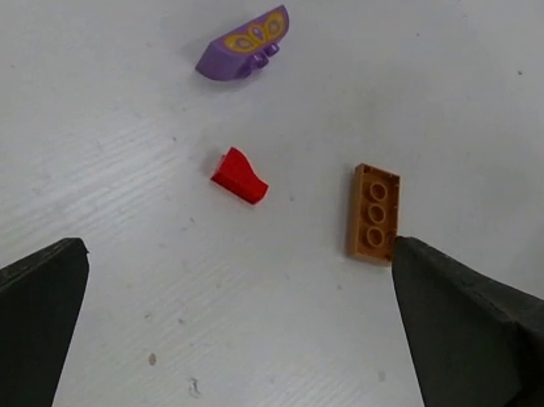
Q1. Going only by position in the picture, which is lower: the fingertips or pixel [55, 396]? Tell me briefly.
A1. Pixel [55, 396] is lower in the picture.

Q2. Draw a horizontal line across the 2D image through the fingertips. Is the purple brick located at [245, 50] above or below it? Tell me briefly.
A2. The purple brick located at [245, 50] appears above the fingertips in the 2D image.

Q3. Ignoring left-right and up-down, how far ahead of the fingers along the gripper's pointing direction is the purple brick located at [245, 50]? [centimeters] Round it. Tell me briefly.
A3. Approx. 18 centimeters.

